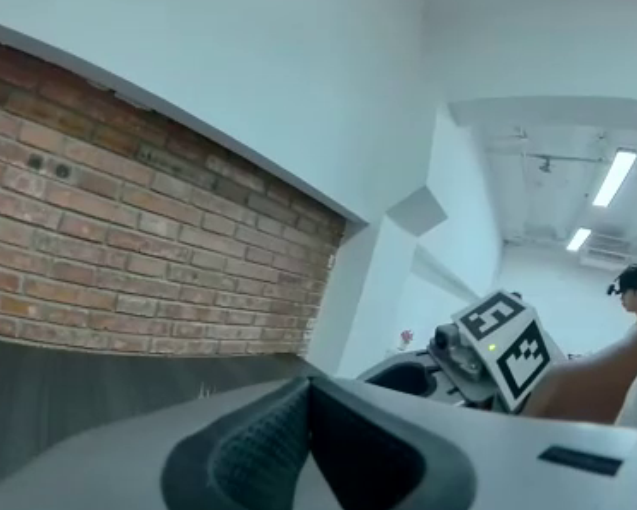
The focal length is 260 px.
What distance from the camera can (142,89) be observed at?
0.445m

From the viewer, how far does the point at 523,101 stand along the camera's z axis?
92.4cm

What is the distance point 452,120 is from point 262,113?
3.538 feet

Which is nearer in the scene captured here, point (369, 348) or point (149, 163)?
point (149, 163)

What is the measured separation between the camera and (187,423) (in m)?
0.064

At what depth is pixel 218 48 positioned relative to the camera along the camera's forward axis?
0.535m

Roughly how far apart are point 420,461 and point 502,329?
7.53 inches

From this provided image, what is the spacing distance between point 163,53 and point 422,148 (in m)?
1.028

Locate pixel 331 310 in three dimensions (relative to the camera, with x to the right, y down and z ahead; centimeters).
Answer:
(6.1, 26.0, 119.3)

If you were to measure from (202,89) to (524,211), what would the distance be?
16.477ft

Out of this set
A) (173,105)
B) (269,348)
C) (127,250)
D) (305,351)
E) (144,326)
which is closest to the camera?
(173,105)

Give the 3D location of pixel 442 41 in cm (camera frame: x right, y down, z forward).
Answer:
(75.6, -126.0, 119.9)

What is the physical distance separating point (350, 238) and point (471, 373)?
104.1 centimetres

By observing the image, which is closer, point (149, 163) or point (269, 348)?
point (149, 163)

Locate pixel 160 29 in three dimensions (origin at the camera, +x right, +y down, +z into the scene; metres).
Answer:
(-0.364, -0.528, 0.422)

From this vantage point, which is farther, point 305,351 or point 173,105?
point 305,351

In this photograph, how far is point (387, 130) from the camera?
1.143 metres

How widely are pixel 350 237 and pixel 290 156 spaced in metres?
0.556

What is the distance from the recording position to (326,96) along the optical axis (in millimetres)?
834

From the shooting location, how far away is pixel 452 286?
9.339ft

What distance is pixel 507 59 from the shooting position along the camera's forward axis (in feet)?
3.115

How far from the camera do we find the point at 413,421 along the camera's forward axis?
0.070m

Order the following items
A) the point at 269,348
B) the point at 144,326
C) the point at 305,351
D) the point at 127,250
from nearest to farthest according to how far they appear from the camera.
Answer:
the point at 127,250 → the point at 144,326 → the point at 269,348 → the point at 305,351
